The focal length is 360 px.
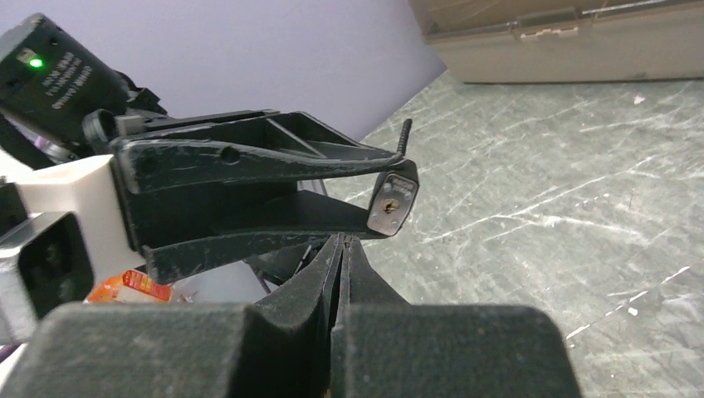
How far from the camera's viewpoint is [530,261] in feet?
1.322

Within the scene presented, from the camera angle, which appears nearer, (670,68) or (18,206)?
(18,206)

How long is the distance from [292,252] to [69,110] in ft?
1.040

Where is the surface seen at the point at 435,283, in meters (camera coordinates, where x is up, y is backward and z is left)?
(-0.110, -0.461, -0.099)

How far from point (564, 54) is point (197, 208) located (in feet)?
1.555

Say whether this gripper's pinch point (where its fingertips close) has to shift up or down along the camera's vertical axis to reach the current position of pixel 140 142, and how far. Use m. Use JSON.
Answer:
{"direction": "up", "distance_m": 0.042}

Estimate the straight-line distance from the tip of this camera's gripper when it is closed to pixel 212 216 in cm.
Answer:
8.1

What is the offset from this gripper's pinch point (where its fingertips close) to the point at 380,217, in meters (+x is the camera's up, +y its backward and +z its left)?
(0.009, -0.027, -0.017)

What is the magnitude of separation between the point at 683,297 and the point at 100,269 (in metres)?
0.430

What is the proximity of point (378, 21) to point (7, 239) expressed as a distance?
0.631 meters

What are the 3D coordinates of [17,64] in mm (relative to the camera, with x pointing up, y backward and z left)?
(66, -177, 169)

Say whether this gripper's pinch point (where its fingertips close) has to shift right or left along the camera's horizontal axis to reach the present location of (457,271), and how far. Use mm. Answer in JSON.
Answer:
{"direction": "right", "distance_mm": 129}

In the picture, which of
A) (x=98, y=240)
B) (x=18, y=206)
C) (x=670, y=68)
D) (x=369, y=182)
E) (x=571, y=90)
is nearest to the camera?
(x=18, y=206)

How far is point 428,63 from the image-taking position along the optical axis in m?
0.715

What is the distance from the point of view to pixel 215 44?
0.597m

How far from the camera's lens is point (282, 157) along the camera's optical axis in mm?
169

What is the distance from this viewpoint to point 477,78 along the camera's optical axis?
1.971 feet

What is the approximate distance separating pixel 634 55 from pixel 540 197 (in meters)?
0.189

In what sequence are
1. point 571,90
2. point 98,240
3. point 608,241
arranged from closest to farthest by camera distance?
1. point 98,240
2. point 608,241
3. point 571,90

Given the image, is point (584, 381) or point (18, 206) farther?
point (584, 381)

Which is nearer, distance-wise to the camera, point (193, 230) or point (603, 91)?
point (193, 230)

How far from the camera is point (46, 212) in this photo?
152mm

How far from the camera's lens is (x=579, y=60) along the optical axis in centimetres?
44.9

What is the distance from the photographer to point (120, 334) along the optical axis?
0.104 feet

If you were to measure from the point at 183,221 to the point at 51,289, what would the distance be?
56 mm

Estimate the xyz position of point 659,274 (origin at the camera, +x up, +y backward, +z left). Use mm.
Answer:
(-71, -326, -276)

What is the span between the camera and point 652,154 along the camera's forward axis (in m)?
0.386
